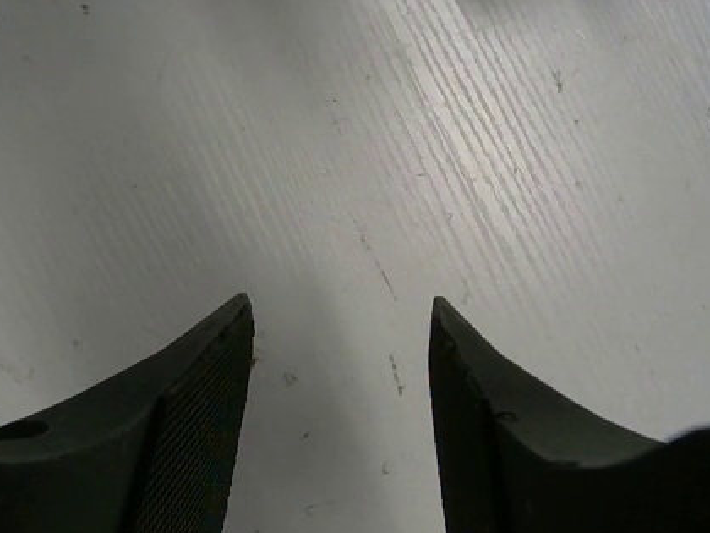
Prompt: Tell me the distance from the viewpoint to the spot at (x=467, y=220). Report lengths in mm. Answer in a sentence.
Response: The camera is separated from the spot at (x=467, y=220) by 248 millimeters.

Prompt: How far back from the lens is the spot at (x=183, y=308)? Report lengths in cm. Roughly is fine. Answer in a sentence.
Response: Along the camera's viewing axis, the spot at (x=183, y=308) is 25 centimeters out.

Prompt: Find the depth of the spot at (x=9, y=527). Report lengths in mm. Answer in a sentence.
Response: In camera coordinates, the spot at (x=9, y=527) has a depth of 53 millimeters.

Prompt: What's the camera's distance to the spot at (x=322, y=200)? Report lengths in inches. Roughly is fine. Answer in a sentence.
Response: The camera is separated from the spot at (x=322, y=200) by 10 inches.

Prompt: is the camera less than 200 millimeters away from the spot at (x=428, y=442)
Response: no

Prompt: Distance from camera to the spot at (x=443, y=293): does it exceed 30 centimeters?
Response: no

